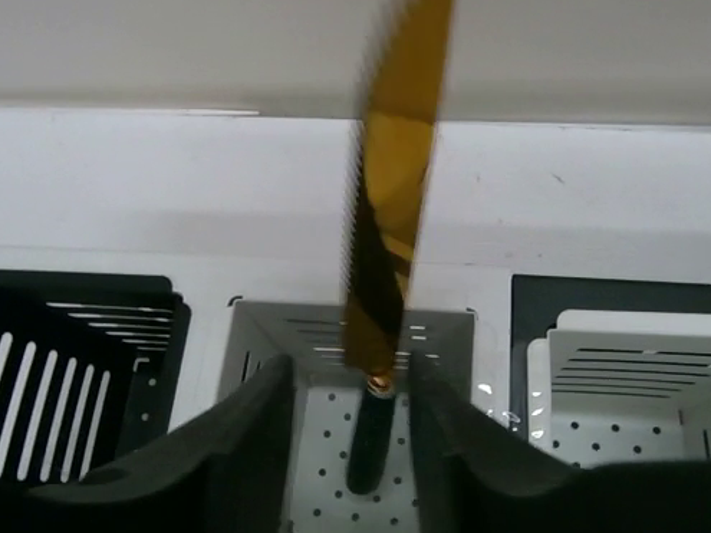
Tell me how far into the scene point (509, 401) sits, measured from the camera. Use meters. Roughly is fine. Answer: 0.15 meters.
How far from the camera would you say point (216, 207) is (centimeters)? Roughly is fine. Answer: 35 centimeters.
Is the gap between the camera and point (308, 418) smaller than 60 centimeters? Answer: Yes.
